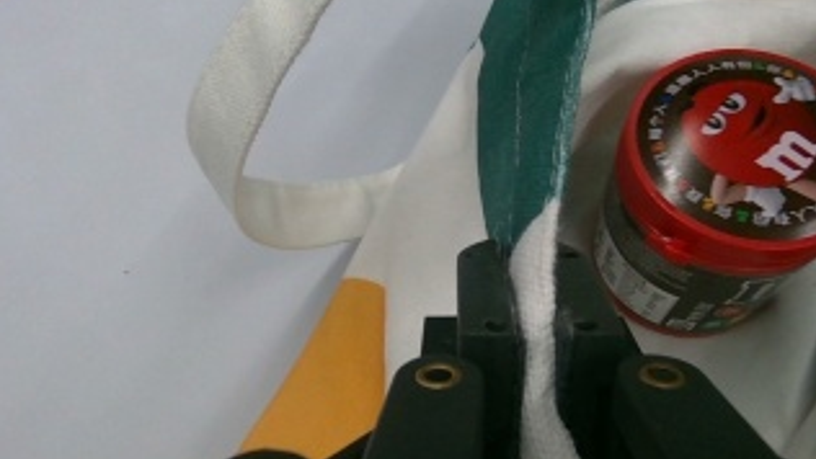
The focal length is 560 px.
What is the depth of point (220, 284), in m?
0.224
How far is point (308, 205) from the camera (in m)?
0.206
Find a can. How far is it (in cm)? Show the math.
Location: (747, 179)
Edge pixels: (649, 78), (788, 273)
Size in the image = √((788 − 649)² + (273 − 78)²) = 239 px
Actual size ≈ 6.5 cm
Depth = focal length × actual size ÷ size in the image = 560 × 6.5 ÷ 239 = 15.2 cm
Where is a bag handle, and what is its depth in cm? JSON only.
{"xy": [298, 215], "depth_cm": 20.4}
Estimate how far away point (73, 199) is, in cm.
24.8
